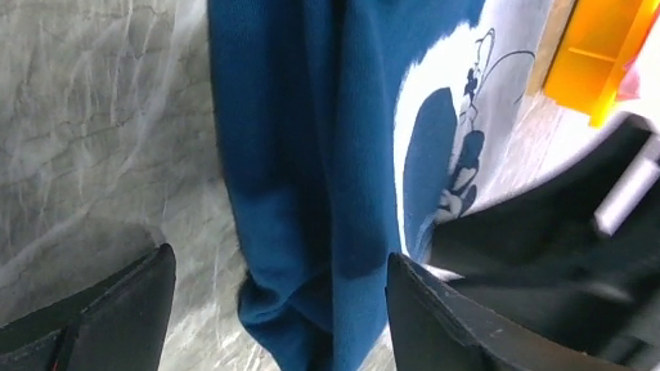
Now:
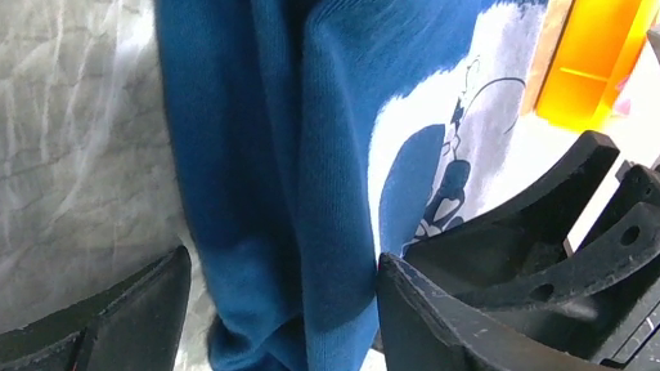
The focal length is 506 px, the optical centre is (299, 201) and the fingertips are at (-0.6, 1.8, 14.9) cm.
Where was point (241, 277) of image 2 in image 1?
[271, 235]
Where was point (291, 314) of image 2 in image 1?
[318, 271]
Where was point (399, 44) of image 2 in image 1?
[416, 10]
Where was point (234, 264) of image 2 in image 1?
[266, 223]
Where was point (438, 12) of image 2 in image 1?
out of view
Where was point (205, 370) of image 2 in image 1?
[235, 322]
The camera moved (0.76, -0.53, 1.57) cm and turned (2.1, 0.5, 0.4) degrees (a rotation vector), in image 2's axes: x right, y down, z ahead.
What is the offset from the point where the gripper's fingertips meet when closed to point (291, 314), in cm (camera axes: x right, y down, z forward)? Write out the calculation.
Match in image 1: (318, 271)
Lens distortion: small
Corrected for the turn = (318, 271) rotated by (-2.1, -0.5, -0.4) degrees = (314, 290)
Disparity in y = 290 - 314 = -24 px
Pixels from centre = 290 - 201 = 89 px
Depth = (focal length * move down - pixels from centre * move ahead) / disparity = (506 * (-0.53) - 89 * 1.57) / (-24) = (-268.18 - 139.73) / (-24) = -407.91 / (-24) = 17.0 cm
Right of the camera = (x - centre x) * depth / focal length = (291 - 299) * 17.0 / 506 = -0.3 cm
Down from the camera = (y - centre y) * depth / focal length = (314 - 201) * 17.0 / 506 = 3.8 cm
Offset = (right, down, depth) - fingertips = (-0.3, 3.8, 17.0) - (-0.6, 1.8, 14.9) = (0.3, 2.0, 2.1) cm
Would the fingertips close on that exact spot? no
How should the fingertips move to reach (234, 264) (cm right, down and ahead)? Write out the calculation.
Match in image 1: (266, 223)
Lens distortion: small
Corrected for the turn = (266, 223) rotated by (-2.1, -0.5, -0.4) degrees = (262, 242)
Disparity in x = 262 - 234 = 28 px
Pixels from centre = 262 - 299 = -37 px
Depth = (focal length * move right - pixels from centre * move ahead) / disparity = (506 * 0.76 - (-37) * 1.57) / 28 = (384.56 - (-58.09)) / 28 = 442.65 / 28 = 15.8 cm
Right of the camera = (x - centre x) * depth / focal length = (234 - 299) * 15.8 / 506 = -2.0 cm
Down from the camera = (y - centre y) * depth / focal length = (264 - 201) * 15.8 / 506 = 2.0 cm
Offset = (right, down, depth) - fingertips = (-2.0, 2.0, 15.8) - (-0.6, 1.8, 14.9) = (-1.4, 0.2, 0.9) cm
Would the fingertips close on that exact spot? yes
